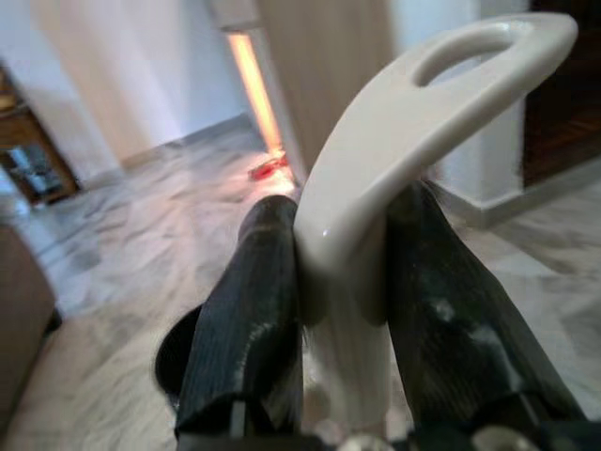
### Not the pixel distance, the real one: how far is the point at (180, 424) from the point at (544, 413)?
approx. 0.066 m

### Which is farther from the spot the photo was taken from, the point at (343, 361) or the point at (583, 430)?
the point at (343, 361)

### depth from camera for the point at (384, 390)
approx. 0.102 m

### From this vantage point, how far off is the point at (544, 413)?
approx. 0.067 m

